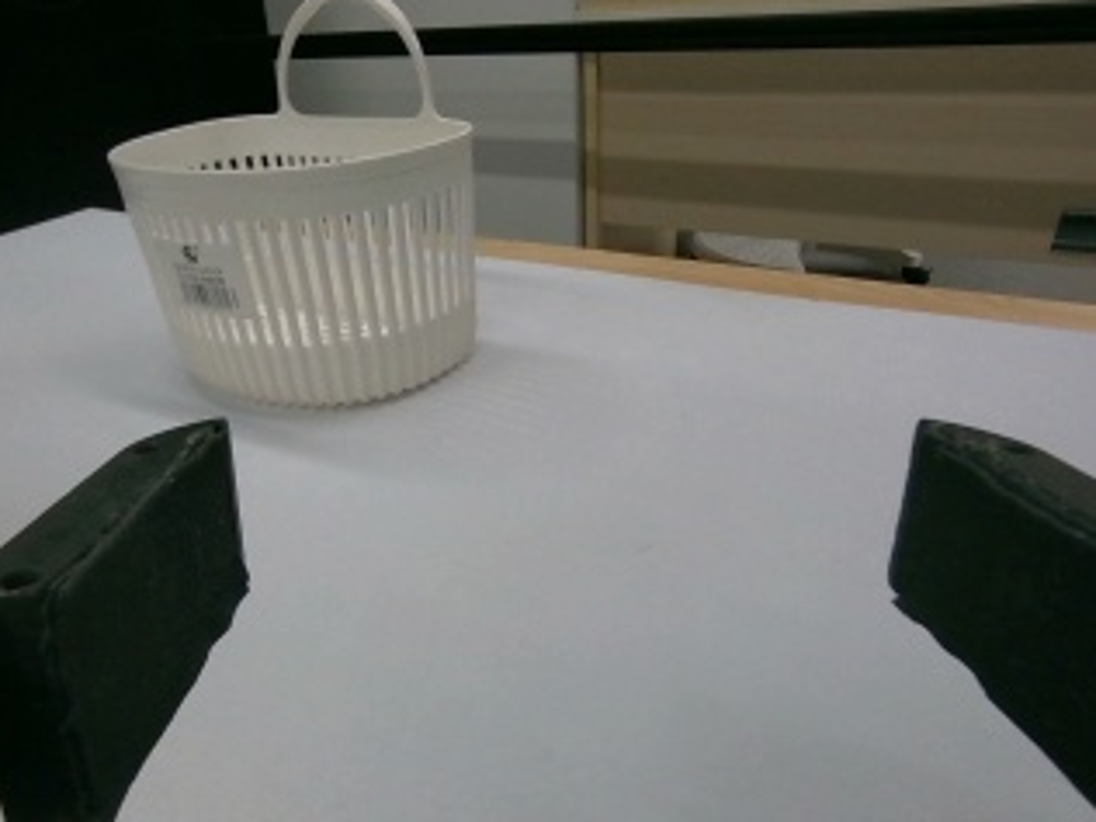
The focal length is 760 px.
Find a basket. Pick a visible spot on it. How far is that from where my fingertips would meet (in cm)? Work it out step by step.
Where the fingertips would meet: pixel (557, 449), depth ≈ 11.2 cm
Basket: pixel (303, 209), depth ≈ 26.8 cm
Forward = object depth − fingertip depth = 26.8 − 11.2 = 15.6 cm
Right of the fingertips ≈ -7.8 cm
Down from the fingertips ≈ -7.6 cm
Total distance = √(forward² + right² + down²) = √(15.6² + (-7.8)² + (-7.6)²) = 19.0 cm
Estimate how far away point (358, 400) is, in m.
0.315
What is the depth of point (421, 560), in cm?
23.0
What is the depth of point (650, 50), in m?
1.045
